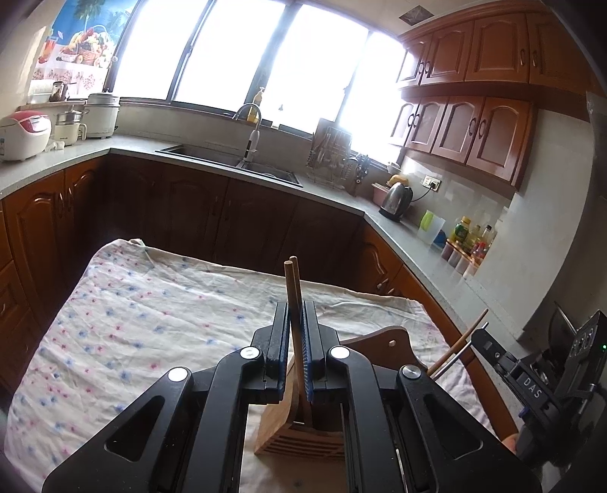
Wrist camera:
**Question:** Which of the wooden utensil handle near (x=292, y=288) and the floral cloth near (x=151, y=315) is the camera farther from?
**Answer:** the floral cloth

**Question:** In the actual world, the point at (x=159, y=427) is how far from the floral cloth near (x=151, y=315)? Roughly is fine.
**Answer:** 13 inches

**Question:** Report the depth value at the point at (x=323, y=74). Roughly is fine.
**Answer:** 57 inches

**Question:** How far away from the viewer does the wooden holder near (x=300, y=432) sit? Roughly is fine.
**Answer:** 5 inches

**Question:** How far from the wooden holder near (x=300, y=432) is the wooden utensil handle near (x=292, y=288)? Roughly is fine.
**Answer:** 5 inches

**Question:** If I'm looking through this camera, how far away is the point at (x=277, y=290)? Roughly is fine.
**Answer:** 17 inches

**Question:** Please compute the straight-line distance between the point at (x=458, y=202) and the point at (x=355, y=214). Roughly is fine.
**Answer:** 27 inches

